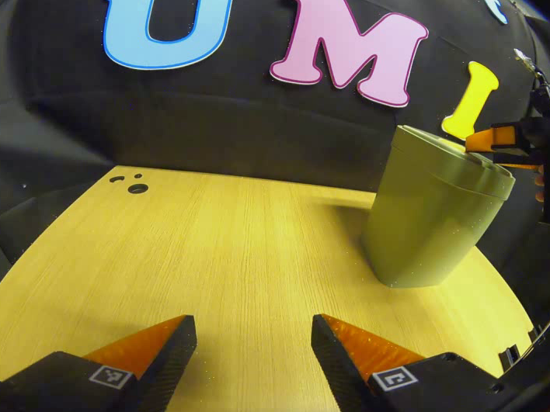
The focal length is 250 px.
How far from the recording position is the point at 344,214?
645 mm

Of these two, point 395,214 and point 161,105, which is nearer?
point 395,214

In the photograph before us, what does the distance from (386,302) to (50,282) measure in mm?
595

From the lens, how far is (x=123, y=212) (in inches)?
19.21

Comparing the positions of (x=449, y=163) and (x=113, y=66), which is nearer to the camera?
(x=449, y=163)

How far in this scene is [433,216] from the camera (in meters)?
0.32

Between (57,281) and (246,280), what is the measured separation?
0.34m

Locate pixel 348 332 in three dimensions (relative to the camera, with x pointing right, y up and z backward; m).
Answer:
(0.044, -0.082, -0.122)

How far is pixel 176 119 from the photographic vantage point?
542mm

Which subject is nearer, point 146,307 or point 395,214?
point 146,307

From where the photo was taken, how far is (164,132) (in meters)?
0.56

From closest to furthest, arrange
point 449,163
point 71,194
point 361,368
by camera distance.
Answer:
point 361,368 < point 449,163 < point 71,194

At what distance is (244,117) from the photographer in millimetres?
556

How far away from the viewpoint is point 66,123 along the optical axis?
0.47m

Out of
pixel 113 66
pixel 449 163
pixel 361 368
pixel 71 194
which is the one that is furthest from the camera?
pixel 71 194

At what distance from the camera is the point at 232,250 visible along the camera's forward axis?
45.0cm

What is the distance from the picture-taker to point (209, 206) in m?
0.57

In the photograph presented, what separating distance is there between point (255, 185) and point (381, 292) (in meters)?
0.47

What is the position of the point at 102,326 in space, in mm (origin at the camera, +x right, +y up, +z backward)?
(-235, -191, -244)

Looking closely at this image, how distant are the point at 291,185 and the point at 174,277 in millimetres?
484

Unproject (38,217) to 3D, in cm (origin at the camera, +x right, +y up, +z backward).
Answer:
(-74.0, -3.5, -51.8)

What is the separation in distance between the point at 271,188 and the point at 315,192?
0.438 feet

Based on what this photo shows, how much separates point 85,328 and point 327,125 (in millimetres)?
674
